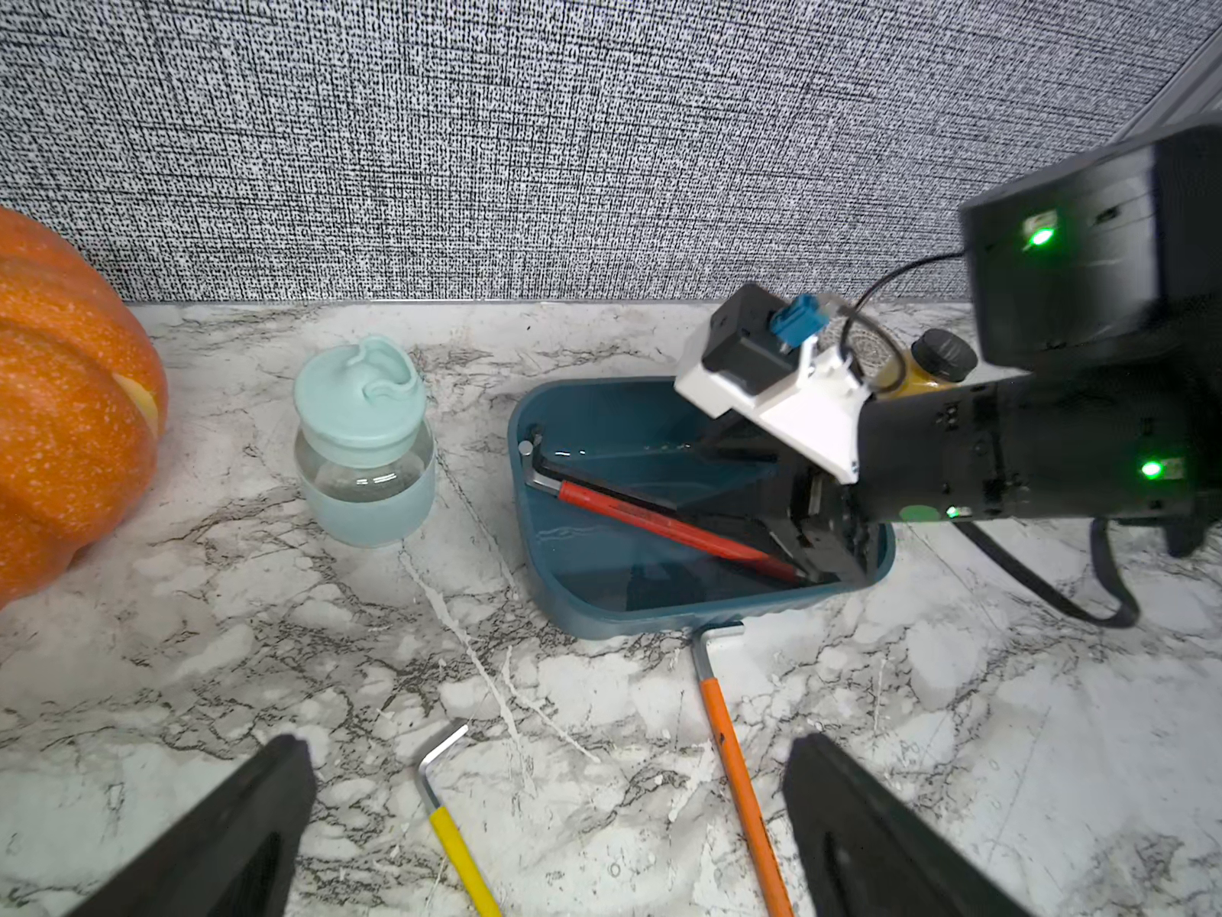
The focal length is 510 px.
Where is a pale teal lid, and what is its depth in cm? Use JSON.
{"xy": [358, 387], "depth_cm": 26.1}
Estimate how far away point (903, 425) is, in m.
0.219
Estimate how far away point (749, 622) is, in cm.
34.3
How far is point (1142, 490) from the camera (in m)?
0.174
